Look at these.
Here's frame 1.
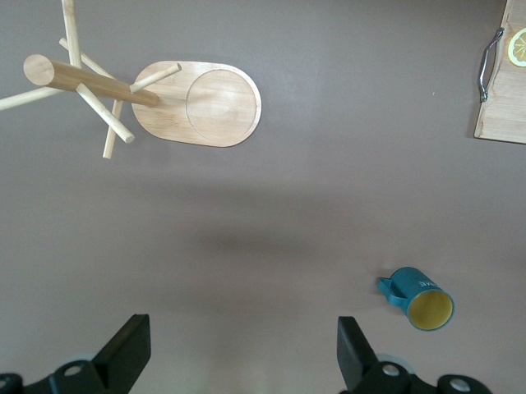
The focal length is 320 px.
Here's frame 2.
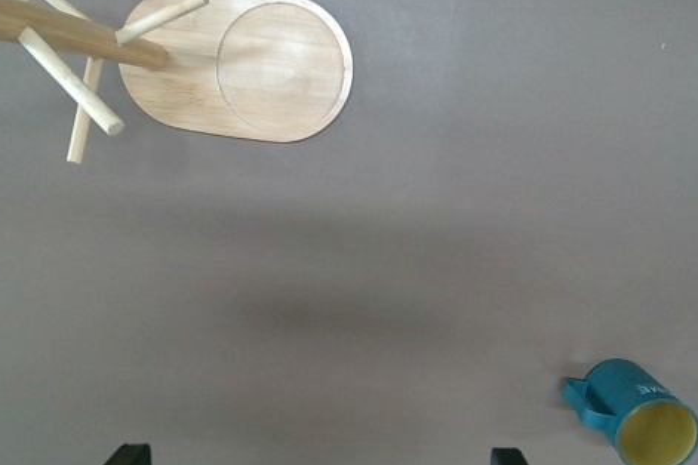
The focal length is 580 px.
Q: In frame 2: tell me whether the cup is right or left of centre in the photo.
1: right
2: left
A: 1
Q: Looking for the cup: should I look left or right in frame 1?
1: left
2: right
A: 2
